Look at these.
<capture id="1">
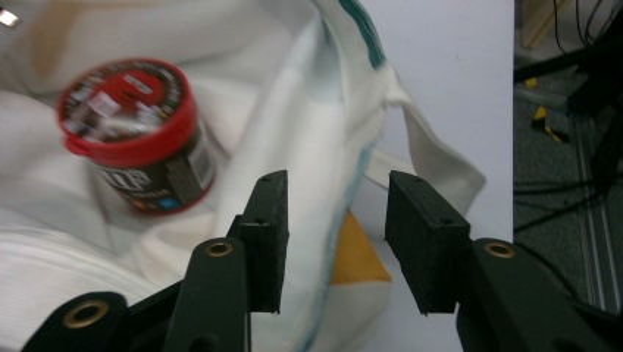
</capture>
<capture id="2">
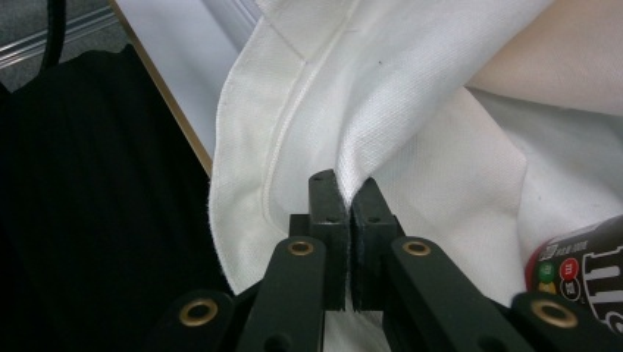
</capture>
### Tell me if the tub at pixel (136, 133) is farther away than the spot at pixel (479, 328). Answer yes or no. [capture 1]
yes

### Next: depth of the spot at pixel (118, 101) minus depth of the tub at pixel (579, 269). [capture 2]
Around 137 millimeters deeper.

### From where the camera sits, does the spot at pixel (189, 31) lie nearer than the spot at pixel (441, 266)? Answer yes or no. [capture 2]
no

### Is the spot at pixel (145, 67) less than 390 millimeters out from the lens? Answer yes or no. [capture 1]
yes

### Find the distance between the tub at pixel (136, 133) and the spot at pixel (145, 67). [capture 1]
They're about 44 millimeters apart.

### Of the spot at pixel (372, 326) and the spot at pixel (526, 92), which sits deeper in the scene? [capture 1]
The spot at pixel (526, 92) is further.

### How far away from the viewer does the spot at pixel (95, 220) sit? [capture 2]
It's about 216 millimeters away.

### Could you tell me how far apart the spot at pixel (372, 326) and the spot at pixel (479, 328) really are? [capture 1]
Approximately 128 millimeters.

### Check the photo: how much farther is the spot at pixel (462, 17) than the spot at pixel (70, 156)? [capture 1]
That's about 157 millimeters.

